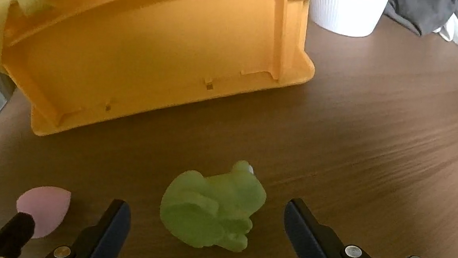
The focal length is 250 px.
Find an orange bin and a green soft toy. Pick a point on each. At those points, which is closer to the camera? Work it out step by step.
Orange bin: pixel (138, 31), depth ≈ 15.6 cm
Green soft toy: pixel (206, 212), depth ≈ 11.1 cm
Compare the depths: 11.1 < 15.6
Closer: green soft toy
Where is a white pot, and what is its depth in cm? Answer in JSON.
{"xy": [349, 2], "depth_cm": 21.7}
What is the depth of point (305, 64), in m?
0.195
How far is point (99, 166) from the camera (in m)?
0.193
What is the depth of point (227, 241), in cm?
12.8
